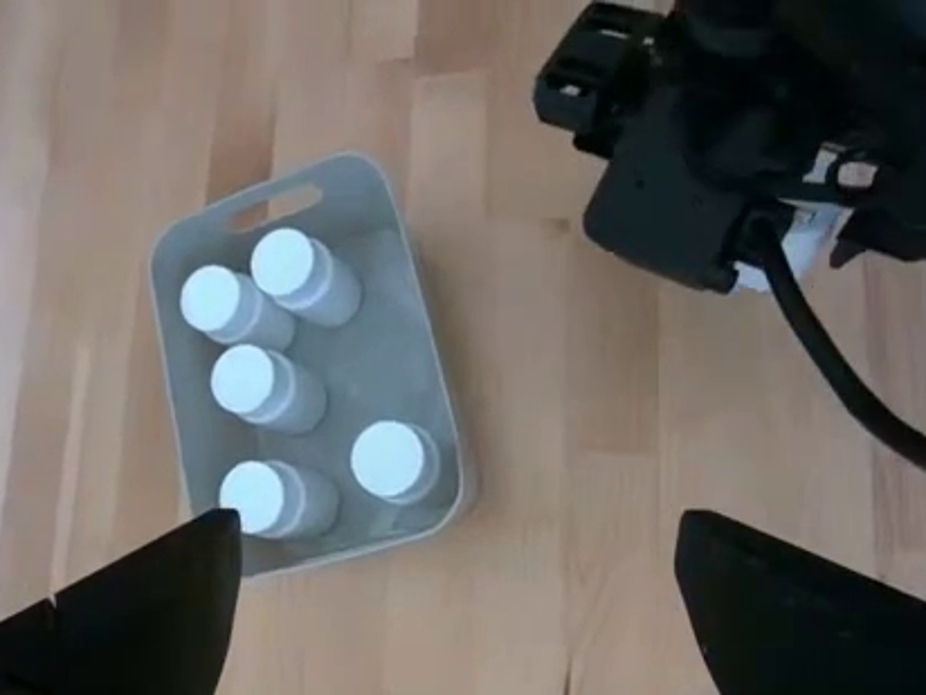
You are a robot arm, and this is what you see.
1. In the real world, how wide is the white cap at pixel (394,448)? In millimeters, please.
42mm
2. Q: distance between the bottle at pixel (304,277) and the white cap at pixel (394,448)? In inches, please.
4.0in
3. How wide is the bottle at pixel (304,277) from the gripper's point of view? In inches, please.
1.5in
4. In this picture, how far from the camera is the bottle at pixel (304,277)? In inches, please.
14.7in
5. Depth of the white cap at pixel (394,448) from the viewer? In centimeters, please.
34.1cm
